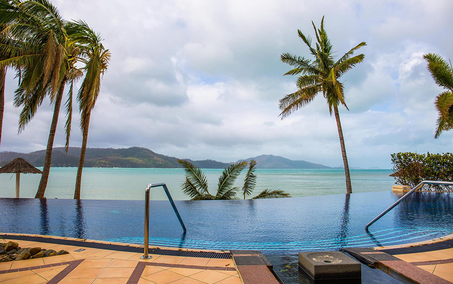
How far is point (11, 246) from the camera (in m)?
3.412
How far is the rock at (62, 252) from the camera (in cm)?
334.4
